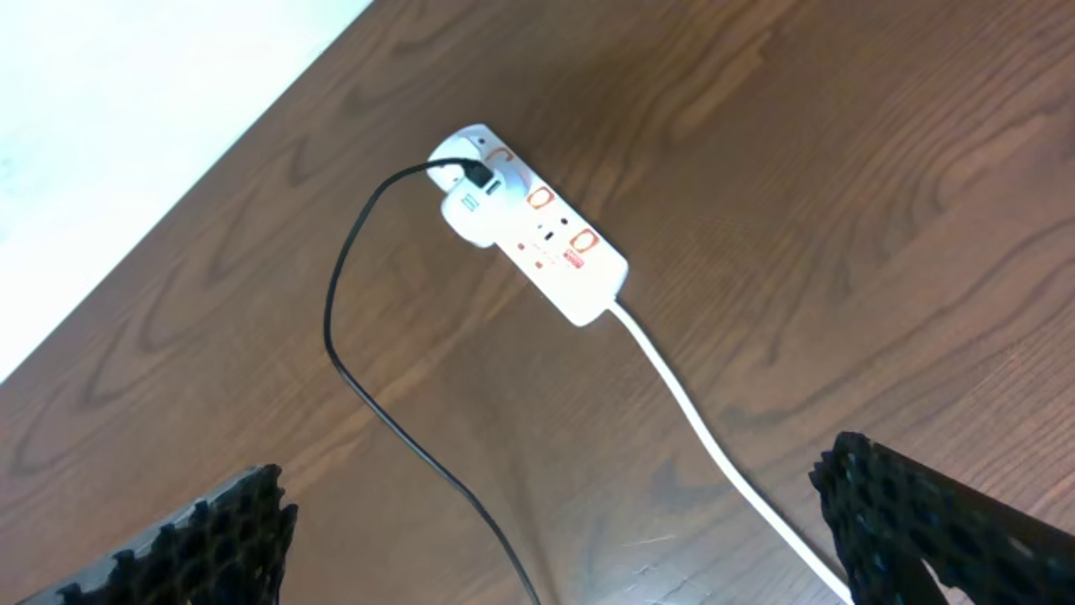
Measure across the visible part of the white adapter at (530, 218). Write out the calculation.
True size: about 6.4 cm
Edges: (502, 249), (555, 192)
Apparent size = sqrt((555 - 502)^2 + (249 - 192)^2) = 78 px
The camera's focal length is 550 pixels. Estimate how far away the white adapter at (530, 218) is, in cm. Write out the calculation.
Depth = focal length * true size / apparent size = 550 * 6.4 / 78 = 45.1 cm
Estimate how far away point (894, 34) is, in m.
0.421
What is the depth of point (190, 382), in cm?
54.4
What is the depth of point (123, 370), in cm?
57.1
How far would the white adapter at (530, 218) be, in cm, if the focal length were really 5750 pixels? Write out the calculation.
Depth = focal length * true size / apparent size = 5750 * 6.4 / 78 = 471.8 cm
